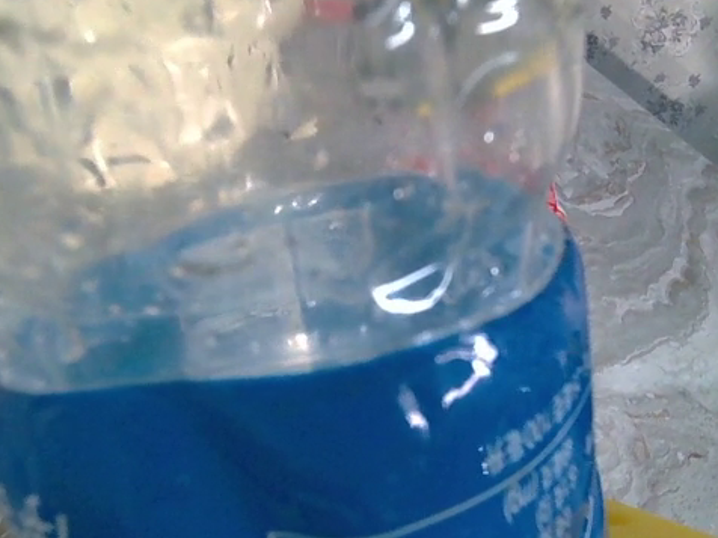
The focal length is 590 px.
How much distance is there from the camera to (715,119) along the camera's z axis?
616mm

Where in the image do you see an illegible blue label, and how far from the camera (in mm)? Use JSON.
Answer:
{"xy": [258, 514], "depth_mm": 33}

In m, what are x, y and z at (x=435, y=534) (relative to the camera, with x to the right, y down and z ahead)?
(0.004, 0.015, 0.032)

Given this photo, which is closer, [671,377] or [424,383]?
[424,383]

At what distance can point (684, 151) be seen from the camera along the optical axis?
0.55 m

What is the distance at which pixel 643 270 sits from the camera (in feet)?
1.46

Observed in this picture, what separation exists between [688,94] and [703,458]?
0.41 meters

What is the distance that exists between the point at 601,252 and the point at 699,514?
190 mm

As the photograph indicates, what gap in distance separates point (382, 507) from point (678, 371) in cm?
43.2

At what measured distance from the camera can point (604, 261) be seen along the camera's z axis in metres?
0.44

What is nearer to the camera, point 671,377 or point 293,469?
point 293,469

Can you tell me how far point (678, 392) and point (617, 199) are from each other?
16.8 centimetres

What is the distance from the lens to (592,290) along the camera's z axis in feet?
1.37

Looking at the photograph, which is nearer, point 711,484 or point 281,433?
point 281,433

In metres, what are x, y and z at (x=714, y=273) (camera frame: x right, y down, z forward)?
(0.287, 0.004, 0.471)

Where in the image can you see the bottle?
(227, 122)

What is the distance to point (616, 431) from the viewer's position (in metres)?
0.36

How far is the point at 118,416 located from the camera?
0.03 metres

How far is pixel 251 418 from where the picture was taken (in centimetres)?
3.3
